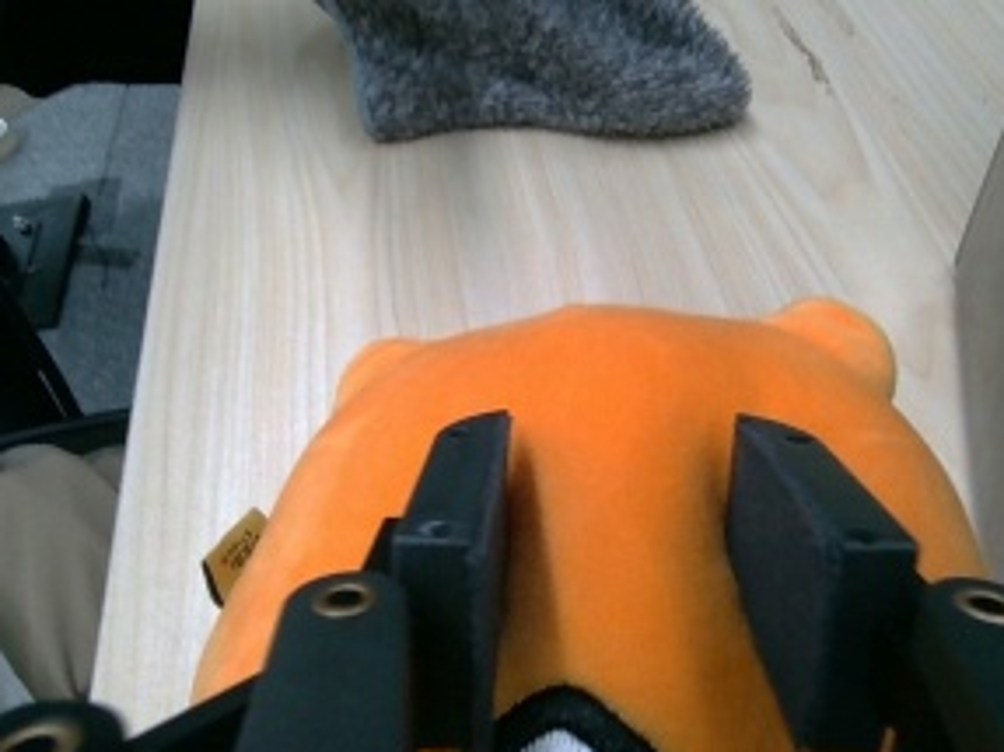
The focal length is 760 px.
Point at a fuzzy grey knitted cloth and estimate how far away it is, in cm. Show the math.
Position in the image: (613, 68)
Opposite edges: (358, 69), (743, 69)
Size in pixels = 743 − 358 = 385 px
True size ≈ 14.3 cm
Distance from the camera = focal length × true size ÷ size in pixels = 760 × 14.3 ÷ 385 = 28.2 cm
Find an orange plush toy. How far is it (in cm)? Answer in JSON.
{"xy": [641, 529], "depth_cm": 8.3}
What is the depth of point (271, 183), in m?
0.289
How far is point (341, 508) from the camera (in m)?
0.097
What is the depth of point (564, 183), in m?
0.279
